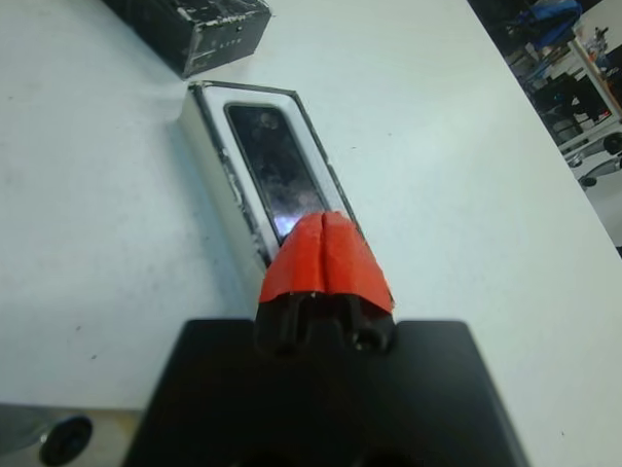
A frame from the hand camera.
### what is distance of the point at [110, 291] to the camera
9.0 centimeters

